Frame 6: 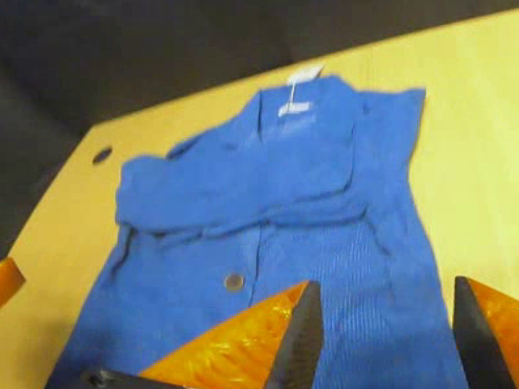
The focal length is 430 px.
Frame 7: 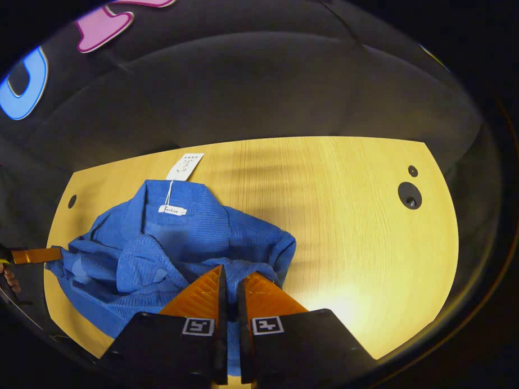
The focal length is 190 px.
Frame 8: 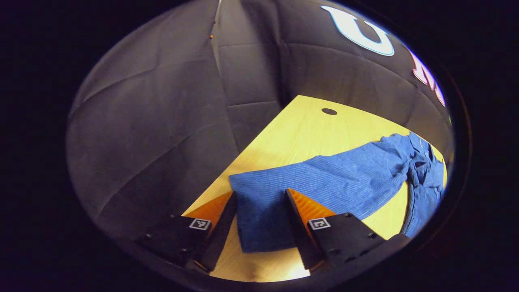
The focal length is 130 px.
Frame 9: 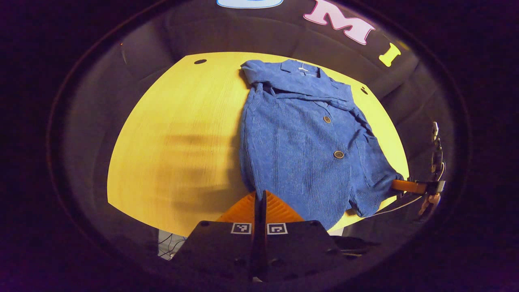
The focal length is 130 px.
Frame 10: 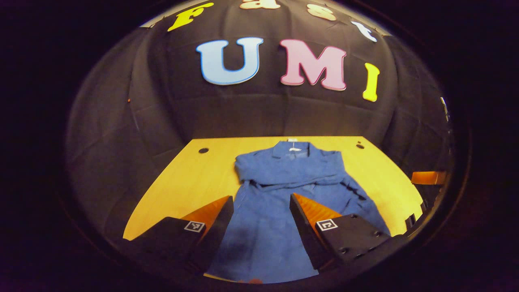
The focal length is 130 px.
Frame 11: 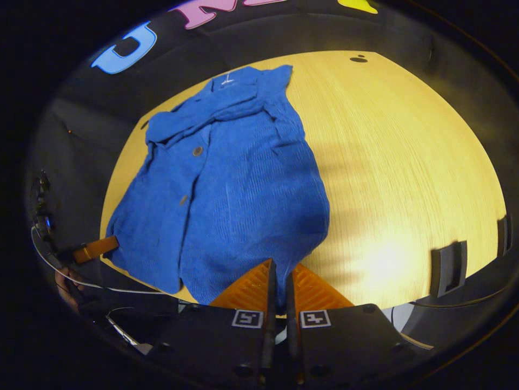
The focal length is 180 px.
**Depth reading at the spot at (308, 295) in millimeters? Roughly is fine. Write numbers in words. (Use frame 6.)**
one hundred fifty-one millimetres

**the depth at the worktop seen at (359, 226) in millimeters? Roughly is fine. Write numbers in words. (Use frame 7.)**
two hundred thirty-two millimetres

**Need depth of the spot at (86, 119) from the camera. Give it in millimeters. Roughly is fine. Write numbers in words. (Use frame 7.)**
two hundred seven millimetres

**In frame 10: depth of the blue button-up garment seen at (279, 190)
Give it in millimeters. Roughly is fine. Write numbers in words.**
three hundred forty-eight millimetres

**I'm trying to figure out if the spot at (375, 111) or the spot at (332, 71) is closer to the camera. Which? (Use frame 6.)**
the spot at (375, 111)

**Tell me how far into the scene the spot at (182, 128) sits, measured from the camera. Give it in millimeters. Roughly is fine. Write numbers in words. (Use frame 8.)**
four hundred fifteen millimetres

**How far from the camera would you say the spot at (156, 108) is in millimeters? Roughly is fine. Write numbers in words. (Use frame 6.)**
eight hundred forty-seven millimetres

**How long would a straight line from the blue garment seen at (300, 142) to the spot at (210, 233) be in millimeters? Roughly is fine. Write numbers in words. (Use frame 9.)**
two hundred forty-one millimetres

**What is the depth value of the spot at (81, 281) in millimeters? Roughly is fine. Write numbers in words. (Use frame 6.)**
five hundred sixteen millimetres

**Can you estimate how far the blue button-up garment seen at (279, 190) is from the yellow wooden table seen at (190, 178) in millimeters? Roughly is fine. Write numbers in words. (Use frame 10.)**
three hundred twenty-one millimetres

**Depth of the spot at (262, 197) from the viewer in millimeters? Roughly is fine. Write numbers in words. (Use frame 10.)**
three hundred thirty-one millimetres

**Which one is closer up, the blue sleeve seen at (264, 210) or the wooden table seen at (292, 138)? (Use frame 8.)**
the blue sleeve

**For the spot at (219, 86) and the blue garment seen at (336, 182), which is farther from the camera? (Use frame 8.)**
the spot at (219, 86)

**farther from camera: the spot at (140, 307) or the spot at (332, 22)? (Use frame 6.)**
the spot at (332, 22)

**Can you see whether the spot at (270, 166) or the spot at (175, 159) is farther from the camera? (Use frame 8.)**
the spot at (175, 159)

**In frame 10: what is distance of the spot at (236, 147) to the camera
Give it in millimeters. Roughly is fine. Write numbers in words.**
six hundred nineteen millimetres

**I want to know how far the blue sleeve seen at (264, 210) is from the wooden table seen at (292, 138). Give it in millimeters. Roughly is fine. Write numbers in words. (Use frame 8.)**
one hundred eighty-eight millimetres

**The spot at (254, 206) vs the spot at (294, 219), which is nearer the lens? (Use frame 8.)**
the spot at (294, 219)

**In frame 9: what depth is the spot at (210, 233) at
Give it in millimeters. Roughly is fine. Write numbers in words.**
sixty-five millimetres

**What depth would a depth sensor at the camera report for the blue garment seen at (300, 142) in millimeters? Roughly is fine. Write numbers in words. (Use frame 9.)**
two hundred sixty millimetres

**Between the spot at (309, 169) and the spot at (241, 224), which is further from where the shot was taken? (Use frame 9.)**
the spot at (309, 169)

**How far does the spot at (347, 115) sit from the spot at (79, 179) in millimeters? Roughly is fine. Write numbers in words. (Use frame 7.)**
seven hundred seventy-five millimetres

